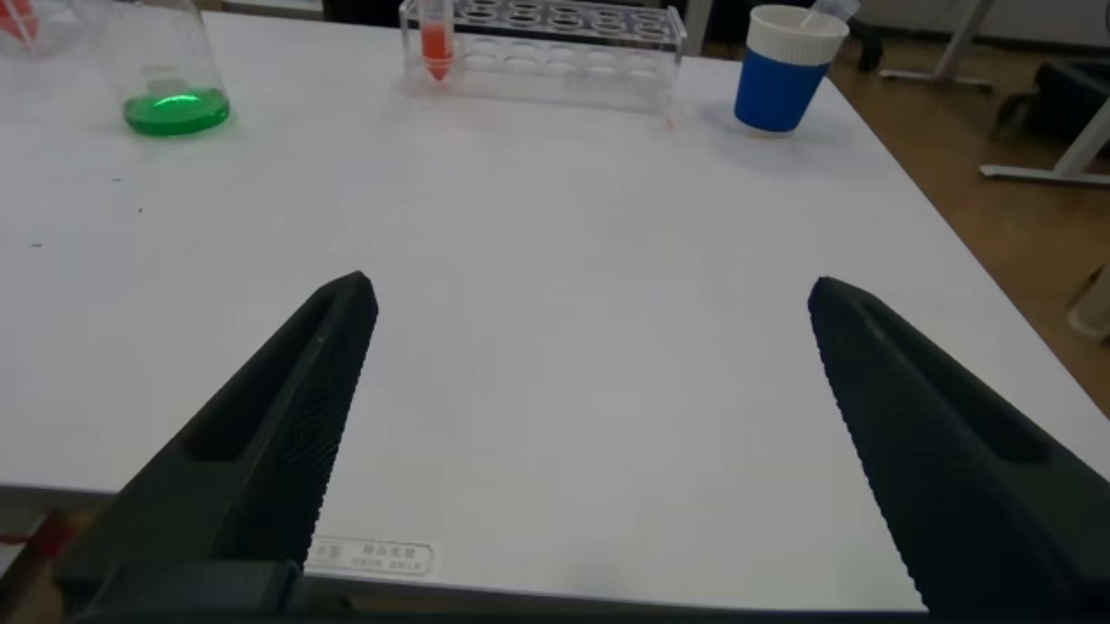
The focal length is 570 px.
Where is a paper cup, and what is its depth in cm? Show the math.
Pixel: (791, 52)
Endpoints: (744, 62), (823, 76)
Size in pixels = √((823 - 744)² + (76 - 62)²) = 80 px
Physical size ≈ 6.4 cm
Depth = focal length · physical size / size in pixels = 570 · 6.4 / 80 = 45.6 cm
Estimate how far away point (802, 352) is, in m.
0.312
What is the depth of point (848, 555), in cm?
23.2
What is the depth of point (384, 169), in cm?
41.4
